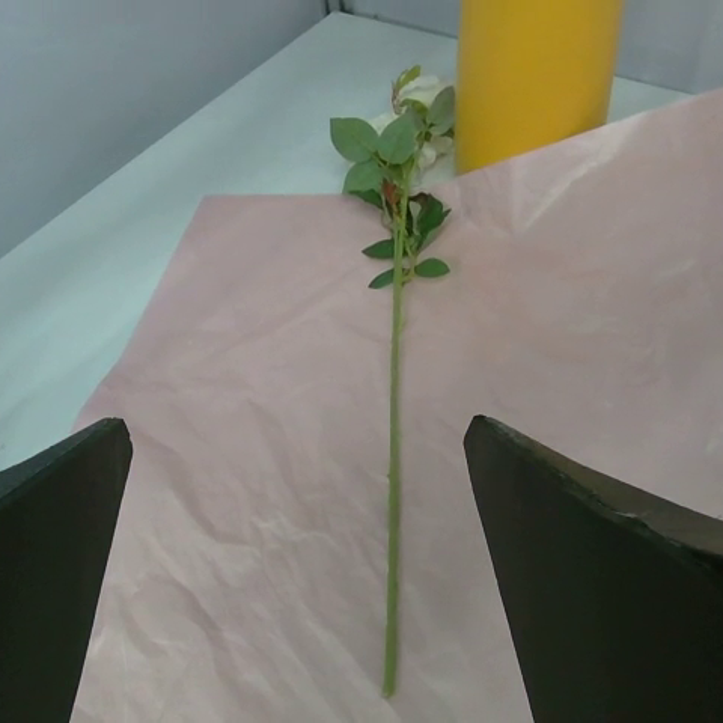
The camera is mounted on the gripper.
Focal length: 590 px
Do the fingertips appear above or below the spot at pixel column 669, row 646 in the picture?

above

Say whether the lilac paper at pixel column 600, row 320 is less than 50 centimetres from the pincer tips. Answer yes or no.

yes

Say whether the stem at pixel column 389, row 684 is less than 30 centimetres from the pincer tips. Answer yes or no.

yes

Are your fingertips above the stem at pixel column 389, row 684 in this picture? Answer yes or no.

yes

